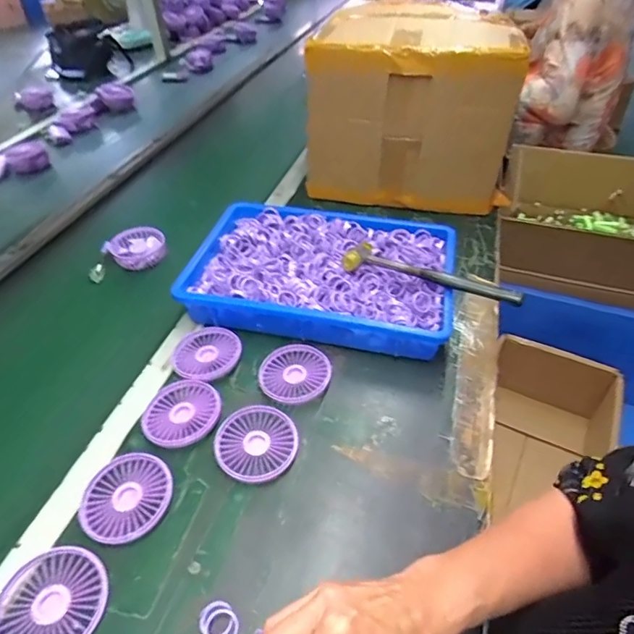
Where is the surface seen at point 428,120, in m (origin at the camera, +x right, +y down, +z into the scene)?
(0.178, -0.313, 0.720)

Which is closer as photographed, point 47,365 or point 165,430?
point 165,430

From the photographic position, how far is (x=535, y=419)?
94.1cm

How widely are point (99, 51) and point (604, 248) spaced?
5.151 ft

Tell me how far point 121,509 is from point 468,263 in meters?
0.591

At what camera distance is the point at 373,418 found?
20.77 inches

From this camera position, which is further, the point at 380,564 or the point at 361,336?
the point at 361,336

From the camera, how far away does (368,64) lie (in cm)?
69.0

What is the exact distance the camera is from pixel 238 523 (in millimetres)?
445

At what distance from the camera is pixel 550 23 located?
3.599ft

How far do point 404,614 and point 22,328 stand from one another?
2.542ft

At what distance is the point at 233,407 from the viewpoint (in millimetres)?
539

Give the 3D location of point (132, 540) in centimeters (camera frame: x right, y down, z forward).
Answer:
(-17.4, 21.0, 42.6)

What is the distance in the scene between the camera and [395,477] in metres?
0.479

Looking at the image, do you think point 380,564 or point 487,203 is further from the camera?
point 487,203

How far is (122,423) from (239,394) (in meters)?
0.136

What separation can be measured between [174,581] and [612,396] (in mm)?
840

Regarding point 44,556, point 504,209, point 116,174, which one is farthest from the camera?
point 116,174

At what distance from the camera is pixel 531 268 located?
0.905m

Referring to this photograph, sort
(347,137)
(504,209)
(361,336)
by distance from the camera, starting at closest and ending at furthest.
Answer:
(361,336) < (347,137) < (504,209)

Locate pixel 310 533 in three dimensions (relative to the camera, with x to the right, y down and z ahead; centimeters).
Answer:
(-0.6, 20.9, 43.7)

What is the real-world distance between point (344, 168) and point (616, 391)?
0.665 m

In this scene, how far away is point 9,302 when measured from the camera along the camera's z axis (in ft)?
2.577
